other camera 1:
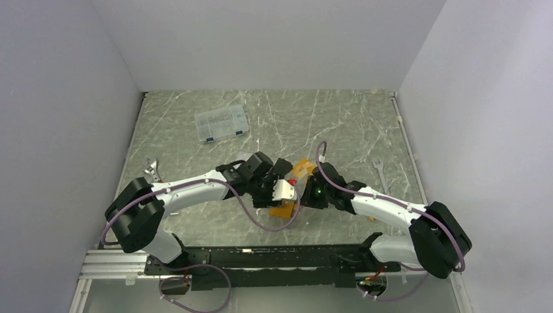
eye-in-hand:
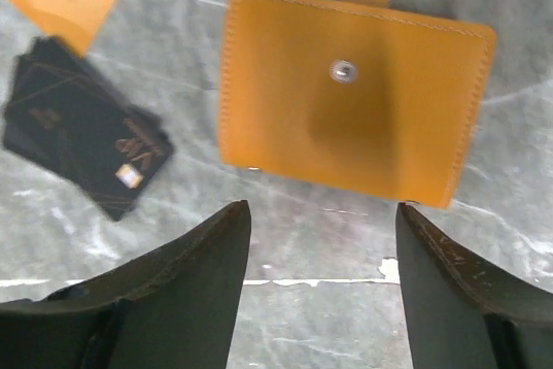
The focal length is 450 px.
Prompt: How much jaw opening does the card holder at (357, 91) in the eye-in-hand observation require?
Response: 103 mm

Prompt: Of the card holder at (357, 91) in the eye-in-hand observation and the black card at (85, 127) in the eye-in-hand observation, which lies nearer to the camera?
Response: The card holder

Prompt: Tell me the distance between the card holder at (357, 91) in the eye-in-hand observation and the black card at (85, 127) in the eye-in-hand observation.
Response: 147 mm

